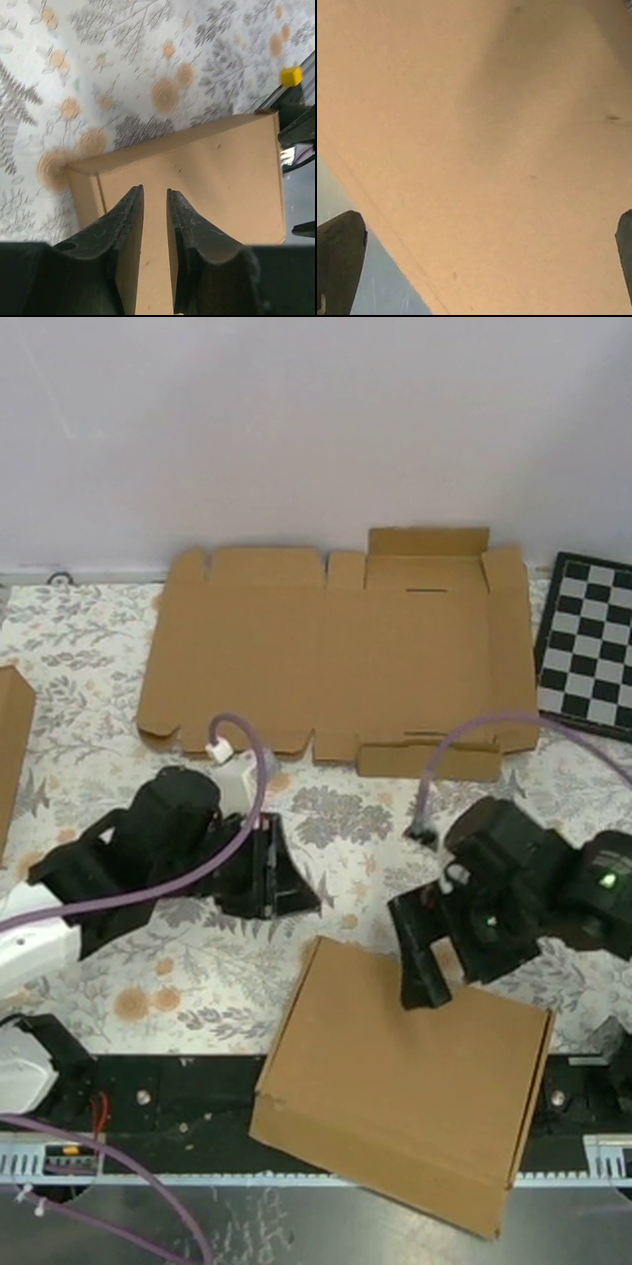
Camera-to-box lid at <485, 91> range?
21.5 centimetres

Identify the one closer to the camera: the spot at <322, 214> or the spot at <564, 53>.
the spot at <564, 53>

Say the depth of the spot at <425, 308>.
41.8 centimetres

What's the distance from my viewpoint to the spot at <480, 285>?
27.1 centimetres

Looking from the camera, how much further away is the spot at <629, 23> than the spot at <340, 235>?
9.3 centimetres

